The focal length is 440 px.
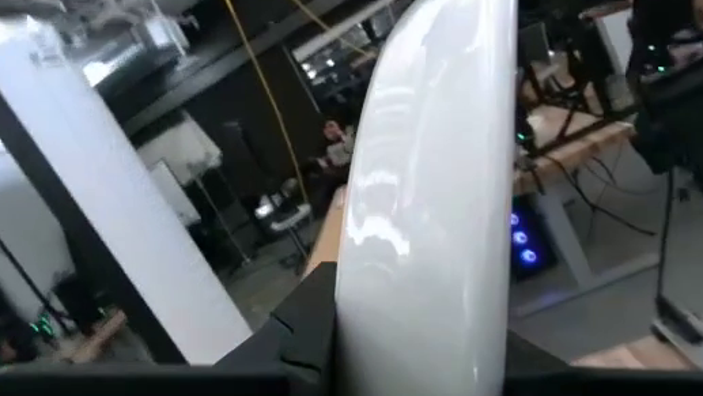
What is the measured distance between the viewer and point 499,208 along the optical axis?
67 millimetres

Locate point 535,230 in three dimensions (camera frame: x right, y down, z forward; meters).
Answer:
(0.965, 0.173, 2.379)

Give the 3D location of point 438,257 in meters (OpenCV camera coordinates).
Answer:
(0.013, 0.009, 0.068)

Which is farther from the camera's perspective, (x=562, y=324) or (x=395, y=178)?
(x=562, y=324)

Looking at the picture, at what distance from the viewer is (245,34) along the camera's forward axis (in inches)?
178.70

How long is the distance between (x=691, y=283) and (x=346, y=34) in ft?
11.468

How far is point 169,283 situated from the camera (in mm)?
710

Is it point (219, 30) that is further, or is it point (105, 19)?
point (219, 30)

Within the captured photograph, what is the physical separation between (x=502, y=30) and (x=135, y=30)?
4.904 meters

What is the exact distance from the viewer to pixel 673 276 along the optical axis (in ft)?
6.642

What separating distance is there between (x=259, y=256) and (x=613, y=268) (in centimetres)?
401.5

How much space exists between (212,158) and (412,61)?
5128mm

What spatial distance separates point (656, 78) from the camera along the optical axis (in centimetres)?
50.5

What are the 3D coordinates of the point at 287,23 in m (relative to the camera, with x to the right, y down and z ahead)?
(-0.655, -1.764, 4.455)

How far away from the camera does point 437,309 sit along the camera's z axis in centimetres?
6.6

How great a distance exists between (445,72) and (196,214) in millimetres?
5400

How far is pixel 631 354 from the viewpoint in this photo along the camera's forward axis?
0.700 meters

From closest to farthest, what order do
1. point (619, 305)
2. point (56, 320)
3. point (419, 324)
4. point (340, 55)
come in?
1. point (419, 324)
2. point (619, 305)
3. point (56, 320)
4. point (340, 55)

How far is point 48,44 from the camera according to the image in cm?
67.6

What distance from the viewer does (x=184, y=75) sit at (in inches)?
186.09

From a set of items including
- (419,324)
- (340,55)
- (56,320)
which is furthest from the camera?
(340,55)

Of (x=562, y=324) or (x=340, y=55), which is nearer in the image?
(x=562, y=324)

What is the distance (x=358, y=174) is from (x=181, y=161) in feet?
17.487
